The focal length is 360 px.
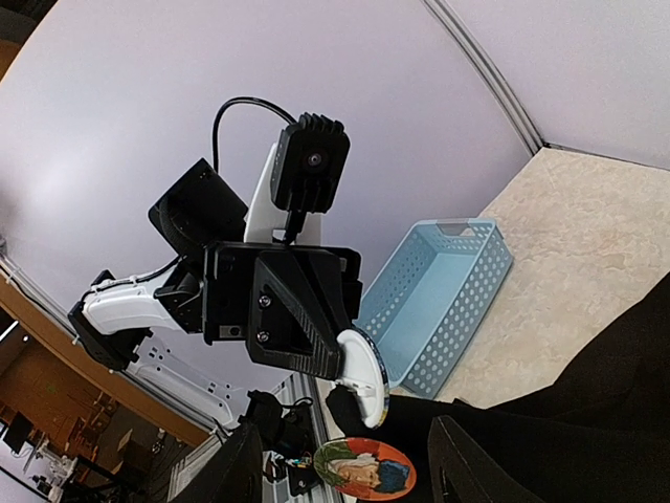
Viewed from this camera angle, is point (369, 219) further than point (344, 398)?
Yes

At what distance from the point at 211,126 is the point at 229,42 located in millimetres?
157

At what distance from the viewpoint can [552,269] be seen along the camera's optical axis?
0.466 meters

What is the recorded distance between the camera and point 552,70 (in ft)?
1.614

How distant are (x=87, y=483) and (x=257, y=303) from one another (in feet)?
12.968

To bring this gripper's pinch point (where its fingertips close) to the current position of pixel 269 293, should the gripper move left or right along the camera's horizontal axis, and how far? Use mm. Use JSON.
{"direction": "left", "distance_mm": 37}

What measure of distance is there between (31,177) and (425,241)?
81.8 cm

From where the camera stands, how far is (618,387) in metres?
0.273

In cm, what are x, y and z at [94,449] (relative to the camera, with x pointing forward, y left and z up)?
(355.9, 330.8, -267.3)

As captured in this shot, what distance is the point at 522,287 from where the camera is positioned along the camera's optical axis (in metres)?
0.490

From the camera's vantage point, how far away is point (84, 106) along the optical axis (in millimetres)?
509

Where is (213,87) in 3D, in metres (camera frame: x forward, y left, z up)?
(0.561, 0.221, 0.292)

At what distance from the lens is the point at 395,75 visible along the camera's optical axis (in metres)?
0.622

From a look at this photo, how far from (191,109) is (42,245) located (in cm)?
43.3

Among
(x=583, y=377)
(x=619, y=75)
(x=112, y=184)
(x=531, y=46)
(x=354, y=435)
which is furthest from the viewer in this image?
(x=112, y=184)

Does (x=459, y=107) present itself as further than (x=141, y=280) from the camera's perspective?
Yes

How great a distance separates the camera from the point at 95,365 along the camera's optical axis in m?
1.310

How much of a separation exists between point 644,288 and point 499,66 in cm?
51.6

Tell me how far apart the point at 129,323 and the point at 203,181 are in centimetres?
22.8

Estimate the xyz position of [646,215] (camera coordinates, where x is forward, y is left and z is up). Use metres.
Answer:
(0.377, -0.443, 0.053)

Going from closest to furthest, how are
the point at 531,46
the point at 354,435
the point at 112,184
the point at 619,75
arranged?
1. the point at 354,435
2. the point at 619,75
3. the point at 531,46
4. the point at 112,184

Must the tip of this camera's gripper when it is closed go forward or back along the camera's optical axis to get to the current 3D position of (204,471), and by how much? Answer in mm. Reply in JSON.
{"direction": "back", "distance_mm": 28}

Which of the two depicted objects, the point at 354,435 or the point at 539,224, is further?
the point at 539,224

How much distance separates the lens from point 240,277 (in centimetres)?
19.6

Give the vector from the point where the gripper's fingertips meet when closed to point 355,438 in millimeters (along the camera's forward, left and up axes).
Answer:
(28, -5, -17)

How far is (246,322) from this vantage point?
21.1 cm

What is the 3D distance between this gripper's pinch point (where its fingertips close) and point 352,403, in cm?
4.1
